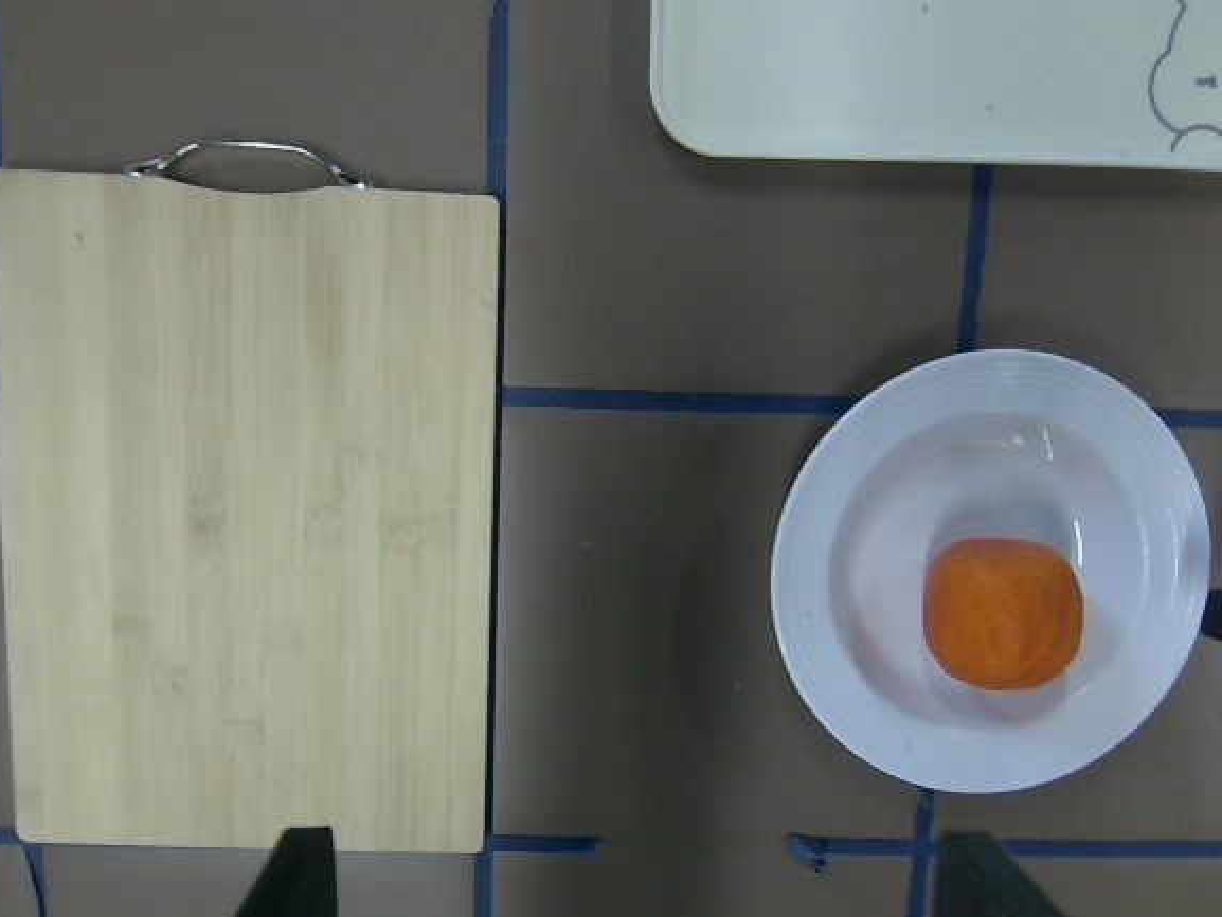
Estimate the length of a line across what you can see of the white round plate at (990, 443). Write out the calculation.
Actual size ≈ 22.7 cm
Edges: (990, 350), (990, 790)
Apparent size = 790 − 350 = 440 px
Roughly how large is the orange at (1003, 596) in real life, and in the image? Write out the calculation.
Actual size ≈ 7.3 cm
Edges: (1003, 538), (1003, 689)
Apparent size = 689 − 538 = 151 px
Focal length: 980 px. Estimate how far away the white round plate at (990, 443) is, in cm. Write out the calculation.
Depth = focal length × actual size / apparent size = 980 × 22.7 / 440 = 50.6 cm
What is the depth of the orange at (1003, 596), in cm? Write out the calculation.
Depth = focal length × actual size / apparent size = 980 × 7.3 / 151 = 47.4 cm
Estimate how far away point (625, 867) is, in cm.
54.2
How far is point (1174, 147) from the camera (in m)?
0.489
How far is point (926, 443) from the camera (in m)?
0.489
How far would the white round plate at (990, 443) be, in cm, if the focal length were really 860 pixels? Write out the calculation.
Depth = focal length × actual size / apparent size = 860 × 22.7 / 440 = 44.4 cm
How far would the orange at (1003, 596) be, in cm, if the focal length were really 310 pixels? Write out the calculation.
Depth = focal length × actual size / apparent size = 310 × 7.3 / 151 = 15.0 cm
